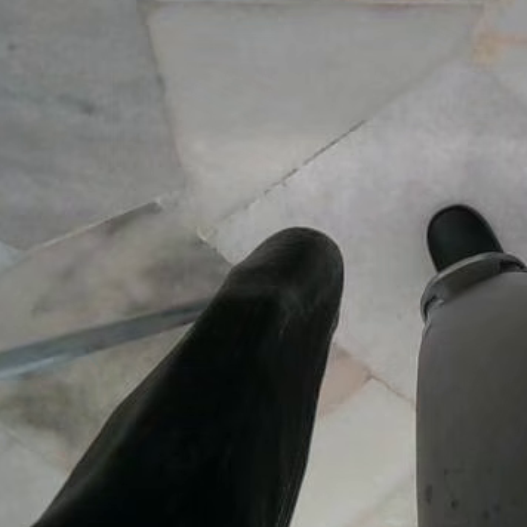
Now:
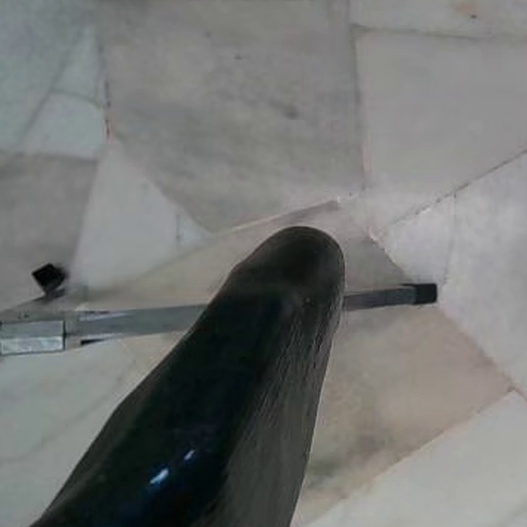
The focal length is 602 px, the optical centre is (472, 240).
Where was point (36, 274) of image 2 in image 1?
out of view
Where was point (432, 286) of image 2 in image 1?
hidden
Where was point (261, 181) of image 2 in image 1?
[67, 188]
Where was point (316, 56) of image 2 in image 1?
[103, 40]
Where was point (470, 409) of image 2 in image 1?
[330, 401]
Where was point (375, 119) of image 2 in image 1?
[183, 107]
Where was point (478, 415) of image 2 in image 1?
[339, 405]
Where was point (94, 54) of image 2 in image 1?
out of view
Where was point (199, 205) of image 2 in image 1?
[0, 221]
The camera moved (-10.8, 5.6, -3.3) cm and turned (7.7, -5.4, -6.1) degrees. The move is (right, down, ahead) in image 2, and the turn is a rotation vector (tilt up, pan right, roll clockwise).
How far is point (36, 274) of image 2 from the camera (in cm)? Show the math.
Match in image 1: out of view, so can't triangulate
Depth ≈ 67.8 cm
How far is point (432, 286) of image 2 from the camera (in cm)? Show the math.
Match in image 1: hidden, so can't triangulate
Depth ≈ 63.9 cm
